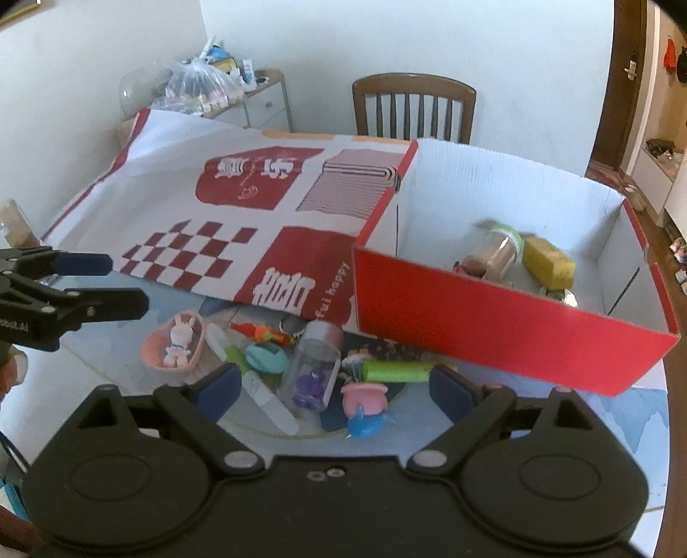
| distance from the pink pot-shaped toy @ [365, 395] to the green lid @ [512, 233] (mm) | 237 |
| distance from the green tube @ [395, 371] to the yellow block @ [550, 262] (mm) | 202 |
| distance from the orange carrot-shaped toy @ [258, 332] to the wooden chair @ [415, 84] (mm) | 1102 |
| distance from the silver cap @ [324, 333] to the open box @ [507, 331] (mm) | 146 |
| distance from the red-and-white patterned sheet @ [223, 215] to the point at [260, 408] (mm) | 314 |
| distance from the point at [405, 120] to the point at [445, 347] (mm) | 1122 |
